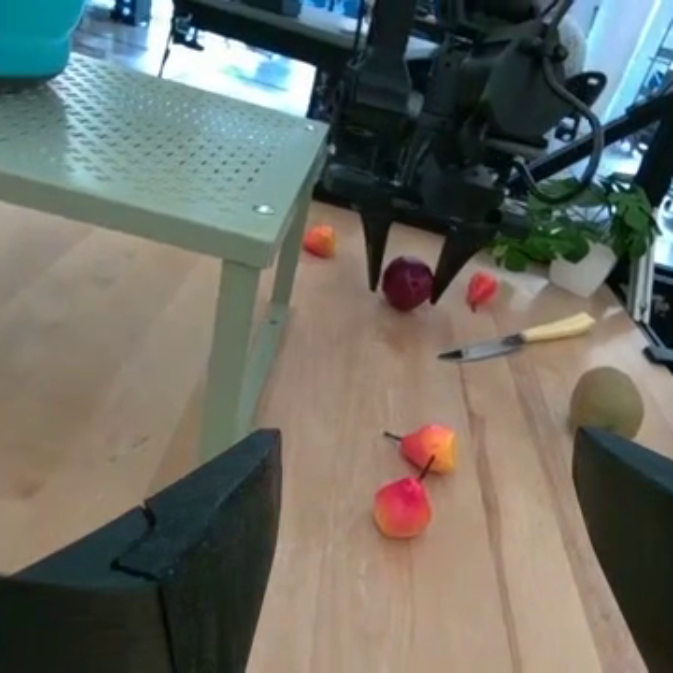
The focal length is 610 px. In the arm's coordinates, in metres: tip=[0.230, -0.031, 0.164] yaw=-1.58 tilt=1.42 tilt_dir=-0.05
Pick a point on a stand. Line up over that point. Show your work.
Stand: at (47, 139)
Where the gripper would land: below the picture
Error right in the picture ≈ -0.147 m
Error up in the picture ≈ 0.174 m
Picture right, in the arm's axes = (cos(yaw), sin(yaw)) = (cos(-1.58), sin(-1.58)) = (-0.009, -1.000)
Picture up, in the arm's axes = (-sin(yaw), cos(yaw)) = (1.000, -0.009)
Move = error right · picture right + error up · picture up = -0.147 · (-0.009, -1.000) + 0.174 · (1.000, -0.009) = (0.175, 0.145) m
Target = tip + move = (0.230, -0.031) + (0.175, 0.145) = (0.405, 0.114) m
Length of the move = √(0.175² + 0.145²) = 0.227 m
Lined up already (within 0.02 m)? 0.227 ≥ 0.02, so no
